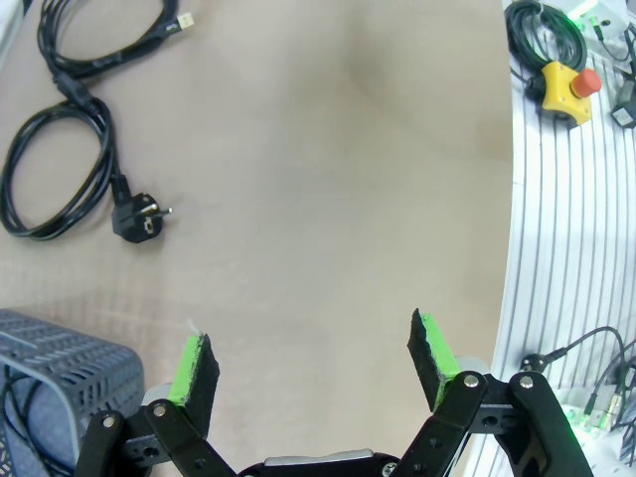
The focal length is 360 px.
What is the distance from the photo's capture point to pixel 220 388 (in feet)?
0.923

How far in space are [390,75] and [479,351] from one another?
0.853 feet

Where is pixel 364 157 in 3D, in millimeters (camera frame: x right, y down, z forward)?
(38, -72, 294)

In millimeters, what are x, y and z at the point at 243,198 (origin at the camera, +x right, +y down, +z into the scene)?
(-61, -37, 289)

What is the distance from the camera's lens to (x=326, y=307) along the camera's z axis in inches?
11.30

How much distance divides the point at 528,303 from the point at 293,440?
1.188 ft

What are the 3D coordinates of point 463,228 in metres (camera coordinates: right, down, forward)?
(0.125, -0.014, 0.294)

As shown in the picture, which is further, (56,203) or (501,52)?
(501,52)

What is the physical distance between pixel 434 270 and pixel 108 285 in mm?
284

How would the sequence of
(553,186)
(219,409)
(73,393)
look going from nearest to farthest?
1. (73,393)
2. (219,409)
3. (553,186)

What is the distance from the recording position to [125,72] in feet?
0.951

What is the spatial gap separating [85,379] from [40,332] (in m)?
0.110

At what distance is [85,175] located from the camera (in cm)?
28.5

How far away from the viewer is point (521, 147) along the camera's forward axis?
17.74 inches

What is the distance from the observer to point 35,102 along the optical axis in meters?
0.285

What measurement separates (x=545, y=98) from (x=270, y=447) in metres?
0.557

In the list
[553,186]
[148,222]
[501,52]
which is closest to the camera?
[148,222]

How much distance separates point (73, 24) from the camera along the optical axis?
11.41 inches

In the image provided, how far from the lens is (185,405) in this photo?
92mm

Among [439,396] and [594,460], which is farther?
[594,460]

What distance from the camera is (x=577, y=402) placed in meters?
0.412

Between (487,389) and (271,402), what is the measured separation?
231mm

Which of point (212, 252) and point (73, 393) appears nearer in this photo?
point (73, 393)
